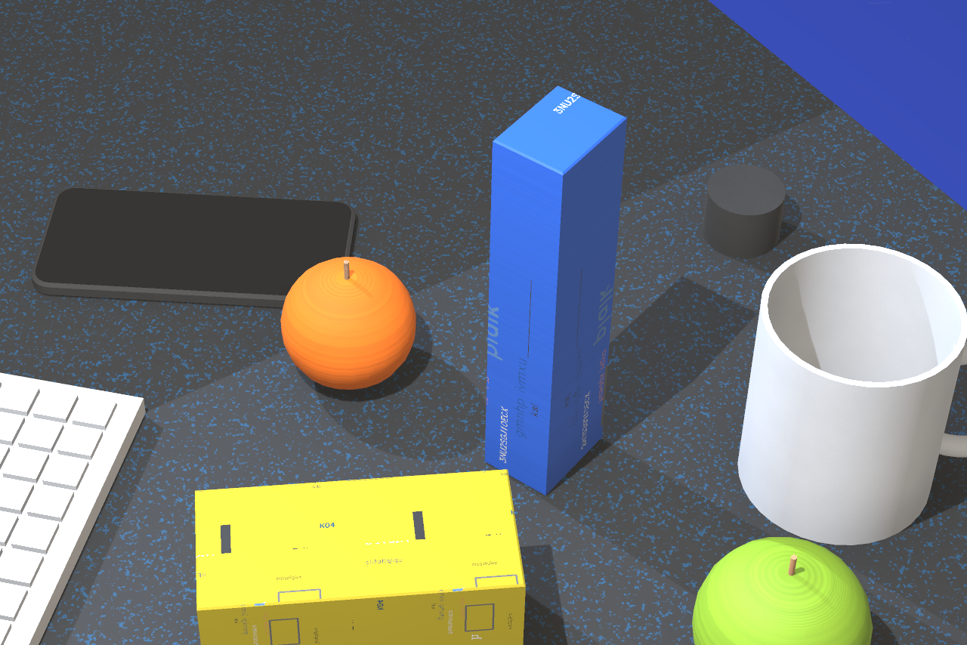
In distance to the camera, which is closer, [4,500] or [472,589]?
[472,589]

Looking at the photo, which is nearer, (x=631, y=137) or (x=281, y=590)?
(x=281, y=590)

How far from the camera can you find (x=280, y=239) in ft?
3.663

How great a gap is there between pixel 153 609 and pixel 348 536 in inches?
4.54

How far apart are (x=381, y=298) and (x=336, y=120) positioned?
207 mm

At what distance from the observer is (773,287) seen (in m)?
0.963

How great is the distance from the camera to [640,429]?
1037mm

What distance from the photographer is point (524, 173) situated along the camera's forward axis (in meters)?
0.884

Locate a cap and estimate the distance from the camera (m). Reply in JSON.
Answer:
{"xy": [743, 211], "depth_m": 1.105}

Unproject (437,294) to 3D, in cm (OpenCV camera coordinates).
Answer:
(-2.3, -1.4, 110.1)

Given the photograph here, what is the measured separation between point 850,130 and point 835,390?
312 millimetres

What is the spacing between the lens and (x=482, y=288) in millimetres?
1105

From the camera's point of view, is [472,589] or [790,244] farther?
[790,244]

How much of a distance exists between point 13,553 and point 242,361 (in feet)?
0.533

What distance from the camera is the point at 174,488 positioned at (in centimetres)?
100.6

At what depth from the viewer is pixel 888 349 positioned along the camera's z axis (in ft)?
3.322

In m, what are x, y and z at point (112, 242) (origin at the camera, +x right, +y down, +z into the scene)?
(-0.188, -0.040, 1.112)

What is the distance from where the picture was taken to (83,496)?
3.225 ft
